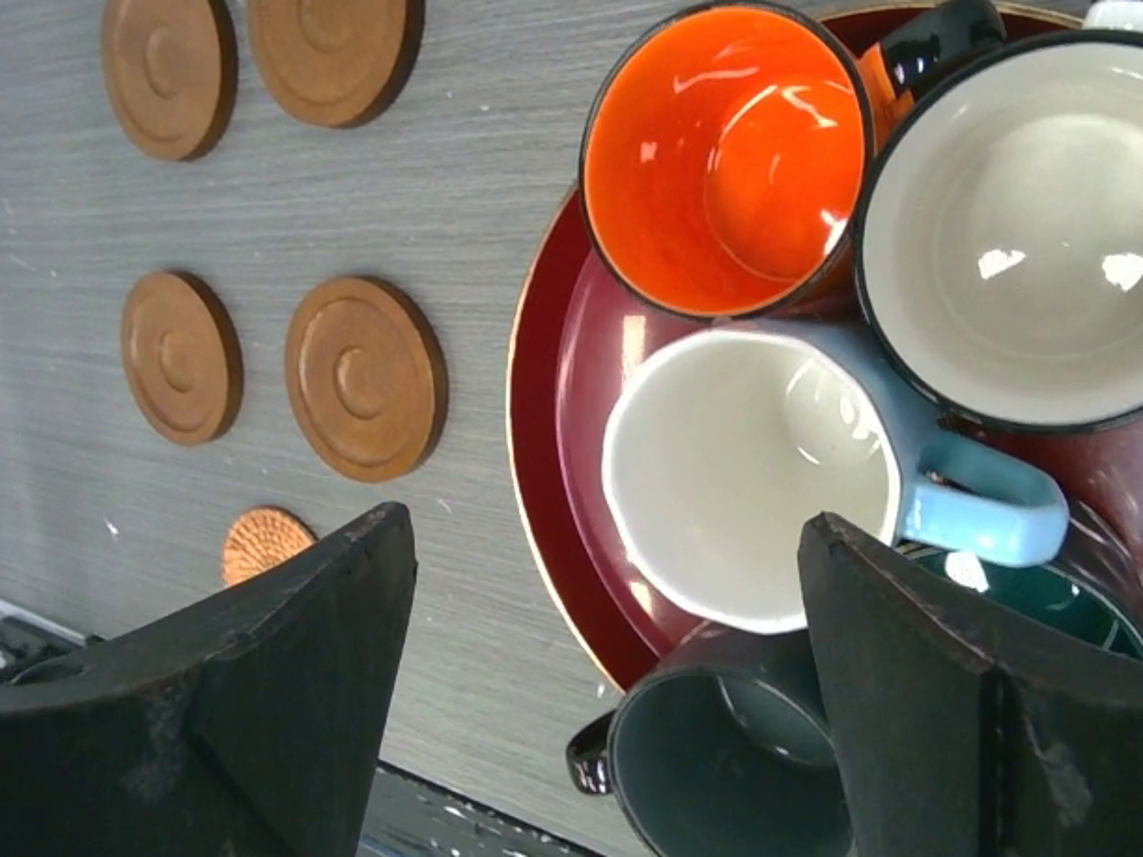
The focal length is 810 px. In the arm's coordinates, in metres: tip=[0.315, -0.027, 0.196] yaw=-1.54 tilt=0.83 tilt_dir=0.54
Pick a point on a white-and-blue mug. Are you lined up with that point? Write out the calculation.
White-and-blue mug: at (820, 417)
Spot straight below the gripper: (832, 405)
Gap right in the picture ~ -0.004 m
Gap up in the picture ~ -0.004 m
Picture right, in the arm's axes = (cos(yaw), sin(yaw)) = (cos(-1.54), sin(-1.54)) = (0.031, -1.000)
Picture up, in the arm's axes = (-sin(yaw), cos(yaw)) = (1.000, 0.031)
Move = gap right * picture right + gap up * picture up = -0.004 * (0.031, -1.000) + (-0.004) * (1.000, 0.031) = (-0.004, 0.004) m
Goal = tip + move = (0.315, -0.027) + (-0.004, 0.004) = (0.311, -0.023) m
Length of the move = sqrt((-0.004)**2 + 0.004**2) = 0.006 m
Lined up (within 0.02 m)? 0.006 < 0.02, so yes
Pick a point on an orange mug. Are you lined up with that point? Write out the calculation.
Orange mug: at (744, 118)
Spot straight below the gripper: (832, 405)
Gap right in the picture ~ -0.036 m
Gap up in the picture ~ 0.104 m
Picture right, in the arm's axes = (cos(yaw), sin(yaw)) = (cos(-1.54), sin(-1.54)) = (0.031, -1.000)
Picture up, in the arm's axes = (-sin(yaw), cos(yaw)) = (1.000, 0.031)
Move = gap right * picture right + gap up * picture up = -0.036 * (0.031, -1.000) + 0.104 * (1.000, 0.031) = (0.103, 0.039) m
Goal = tip + move = (0.315, -0.027) + (0.103, 0.039) = (0.418, 0.012) m
Length of the move = sqrt(0.103**2 + 0.039**2) = 0.110 m
Lined up (within 0.02 m)? 0.110 >= 0.02, so no
